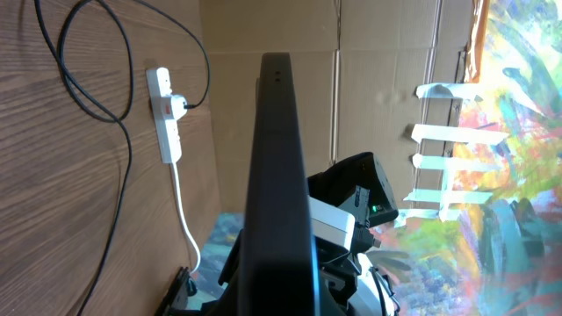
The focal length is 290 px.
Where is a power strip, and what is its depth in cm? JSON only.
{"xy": [169, 104], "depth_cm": 58.0}
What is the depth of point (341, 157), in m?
1.044
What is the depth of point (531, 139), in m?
1.005
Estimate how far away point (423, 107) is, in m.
0.969
